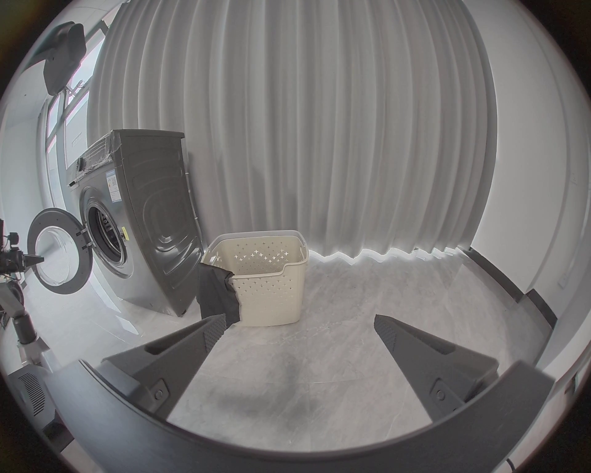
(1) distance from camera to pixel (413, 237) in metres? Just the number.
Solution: 1.027
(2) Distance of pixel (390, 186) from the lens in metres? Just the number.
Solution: 0.903
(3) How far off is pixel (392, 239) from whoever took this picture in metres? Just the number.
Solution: 1.055
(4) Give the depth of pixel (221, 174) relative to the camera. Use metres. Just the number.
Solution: 0.846
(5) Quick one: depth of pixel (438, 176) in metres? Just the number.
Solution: 0.798
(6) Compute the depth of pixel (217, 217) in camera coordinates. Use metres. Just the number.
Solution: 1.003
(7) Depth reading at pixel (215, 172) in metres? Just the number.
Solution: 0.888
